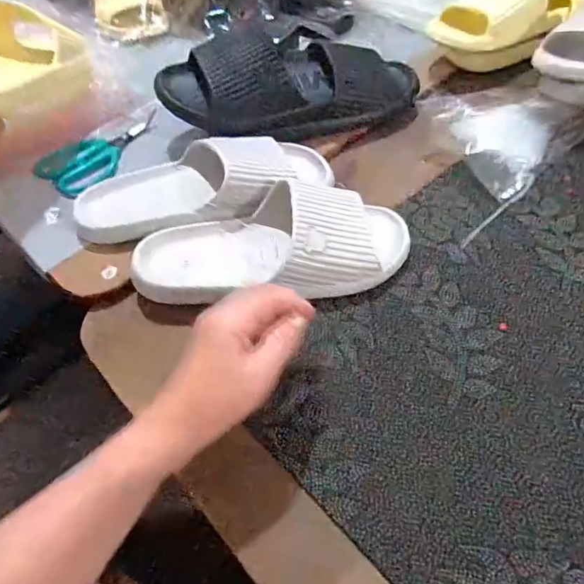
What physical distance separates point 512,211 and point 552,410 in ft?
0.724

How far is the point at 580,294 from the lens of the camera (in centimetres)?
47.2

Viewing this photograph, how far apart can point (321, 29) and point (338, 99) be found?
0.648ft

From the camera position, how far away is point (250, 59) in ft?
1.773

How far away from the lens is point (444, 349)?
43.8 cm

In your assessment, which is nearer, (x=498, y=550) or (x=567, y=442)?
(x=498, y=550)

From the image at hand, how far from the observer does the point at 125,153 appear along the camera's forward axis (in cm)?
61.9

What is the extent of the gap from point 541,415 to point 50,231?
1.607ft

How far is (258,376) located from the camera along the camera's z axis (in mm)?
334

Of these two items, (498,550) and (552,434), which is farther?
(552,434)

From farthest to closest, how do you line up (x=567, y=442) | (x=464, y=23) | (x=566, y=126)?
1. (x=464, y=23)
2. (x=566, y=126)
3. (x=567, y=442)

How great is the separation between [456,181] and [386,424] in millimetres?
294

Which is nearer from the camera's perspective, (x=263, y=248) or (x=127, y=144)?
(x=263, y=248)

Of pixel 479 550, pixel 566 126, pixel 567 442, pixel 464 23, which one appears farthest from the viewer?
pixel 464 23

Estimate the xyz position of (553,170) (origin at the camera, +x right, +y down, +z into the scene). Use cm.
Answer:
(29.0, -13.5, 57.2)

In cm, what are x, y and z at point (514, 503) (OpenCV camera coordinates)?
(15.5, 14.8, 36.2)

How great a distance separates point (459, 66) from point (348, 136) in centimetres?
25.0

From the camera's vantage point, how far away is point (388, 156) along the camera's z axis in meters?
0.587

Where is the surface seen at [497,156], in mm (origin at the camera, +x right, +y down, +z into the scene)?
(235, -155, 587)

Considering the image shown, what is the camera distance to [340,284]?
17.94 inches

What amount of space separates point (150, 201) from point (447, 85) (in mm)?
433

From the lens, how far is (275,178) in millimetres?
495

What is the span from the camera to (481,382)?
1.372 ft
